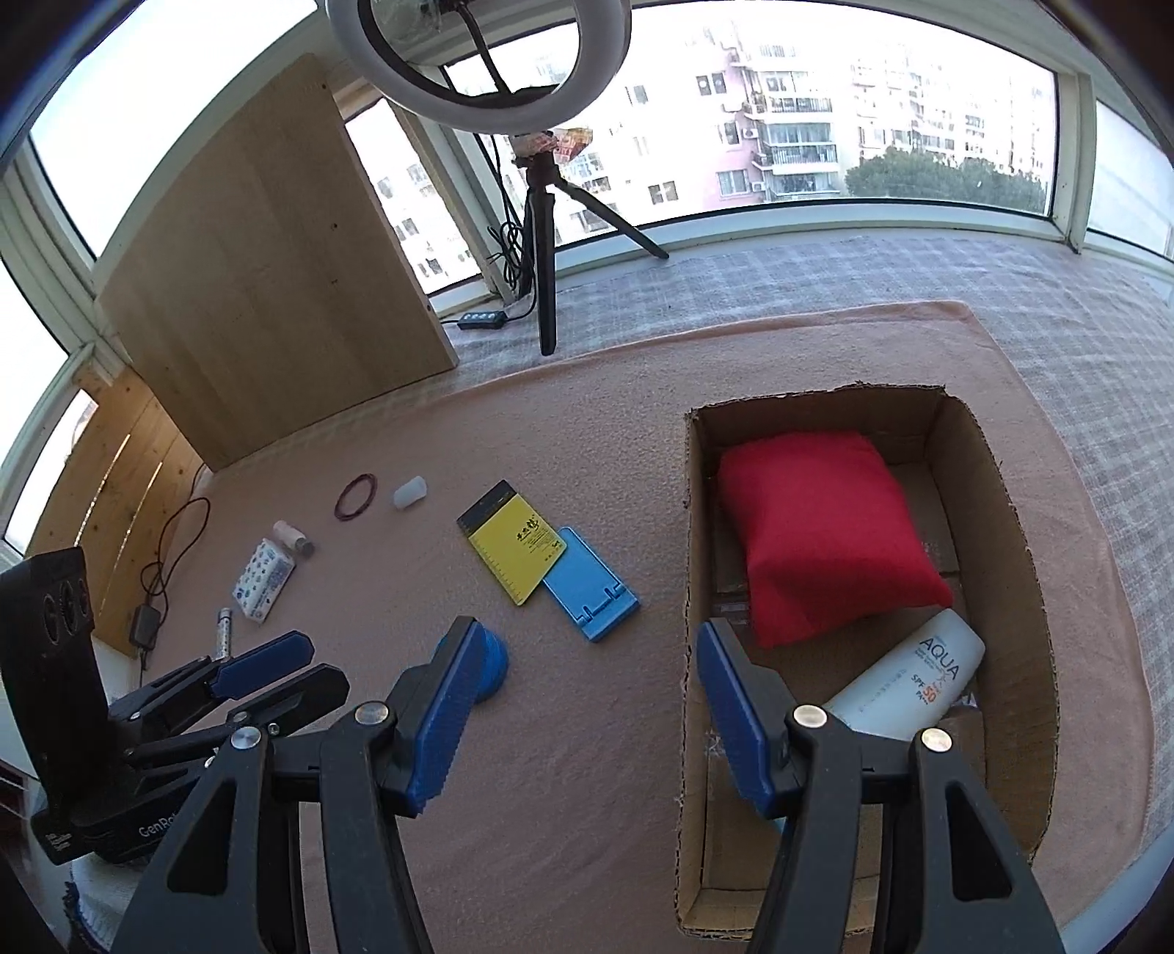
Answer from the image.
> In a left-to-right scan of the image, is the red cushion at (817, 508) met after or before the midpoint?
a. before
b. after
b
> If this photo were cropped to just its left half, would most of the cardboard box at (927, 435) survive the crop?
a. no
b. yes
a
